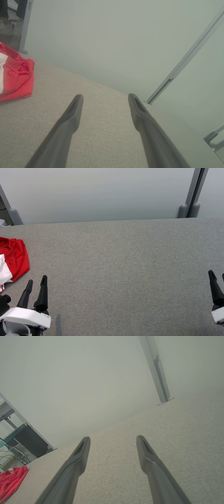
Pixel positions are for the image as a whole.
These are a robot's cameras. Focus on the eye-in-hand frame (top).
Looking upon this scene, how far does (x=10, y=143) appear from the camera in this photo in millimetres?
171

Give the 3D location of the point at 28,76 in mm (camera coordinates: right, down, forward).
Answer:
(-218, -19, 287)

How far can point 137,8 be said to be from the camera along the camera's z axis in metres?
0.659

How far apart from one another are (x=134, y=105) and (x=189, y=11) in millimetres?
862

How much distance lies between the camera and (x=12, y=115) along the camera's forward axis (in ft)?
0.676

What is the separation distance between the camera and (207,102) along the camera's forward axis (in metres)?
1.051

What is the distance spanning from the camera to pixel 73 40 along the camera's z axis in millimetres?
708

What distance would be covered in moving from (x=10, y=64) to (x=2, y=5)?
60.01 inches

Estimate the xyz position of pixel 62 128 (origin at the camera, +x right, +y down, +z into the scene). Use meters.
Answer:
(-0.031, 0.028, 0.069)

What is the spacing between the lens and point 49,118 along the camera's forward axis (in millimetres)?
239

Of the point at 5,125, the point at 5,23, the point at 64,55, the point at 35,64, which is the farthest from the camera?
the point at 5,23

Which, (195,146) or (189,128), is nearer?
(195,146)

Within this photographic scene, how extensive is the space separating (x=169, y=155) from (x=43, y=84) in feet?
1.143

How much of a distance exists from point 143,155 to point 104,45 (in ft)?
2.091

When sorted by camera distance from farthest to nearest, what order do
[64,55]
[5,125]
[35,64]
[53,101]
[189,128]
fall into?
[64,55], [189,128], [35,64], [53,101], [5,125]

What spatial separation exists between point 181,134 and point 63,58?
78.4 centimetres

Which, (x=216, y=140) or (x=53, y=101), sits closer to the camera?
(x=53, y=101)

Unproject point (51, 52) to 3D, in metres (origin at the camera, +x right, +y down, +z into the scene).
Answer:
(-0.389, -0.202, 0.732)

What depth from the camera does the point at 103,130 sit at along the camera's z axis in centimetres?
28.7

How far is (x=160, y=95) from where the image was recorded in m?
0.969

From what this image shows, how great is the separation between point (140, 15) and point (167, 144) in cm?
76.4

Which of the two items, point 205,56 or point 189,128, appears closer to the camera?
point 189,128

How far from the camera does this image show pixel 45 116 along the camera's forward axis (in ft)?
0.785
